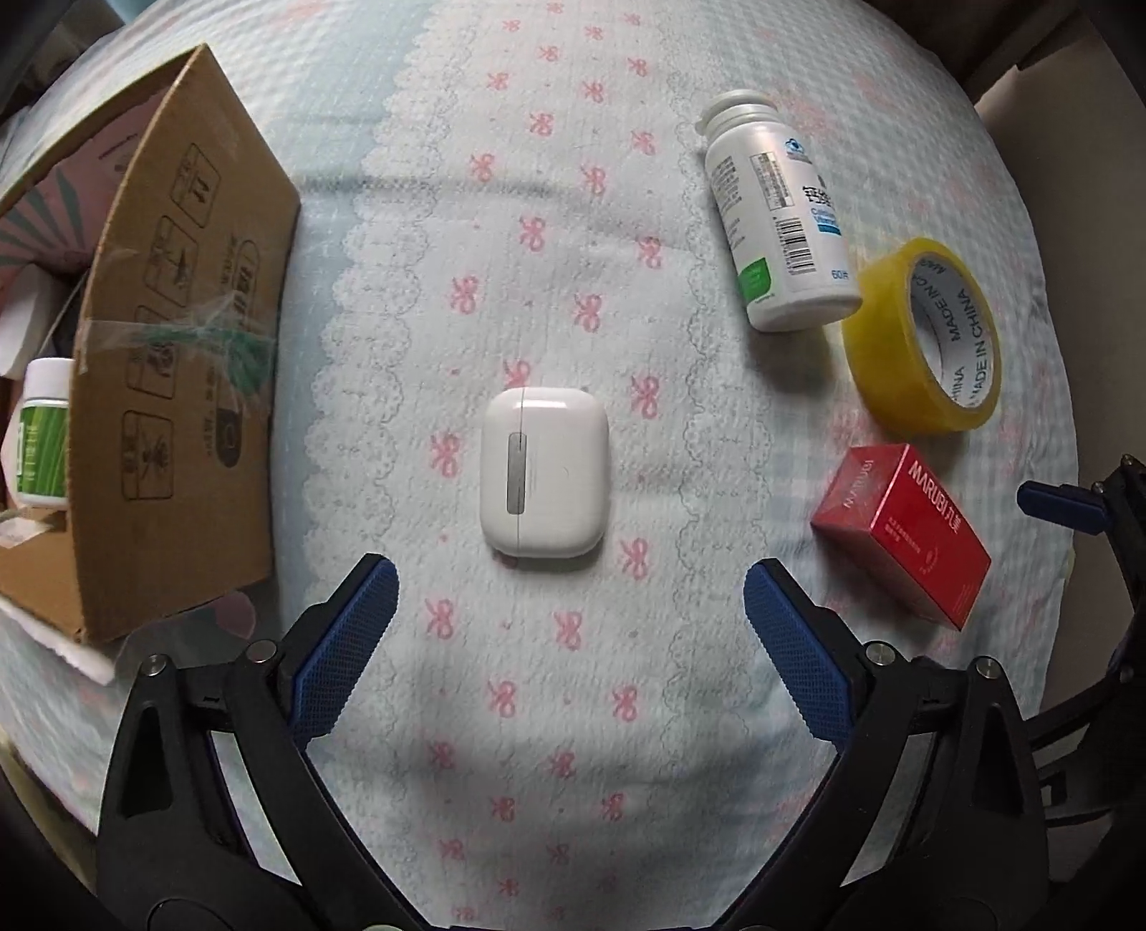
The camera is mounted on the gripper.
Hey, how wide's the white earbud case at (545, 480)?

Close to 0.043m.

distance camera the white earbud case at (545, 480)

It's about 0.141m away.

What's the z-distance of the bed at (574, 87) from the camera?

Close to 0.165m.

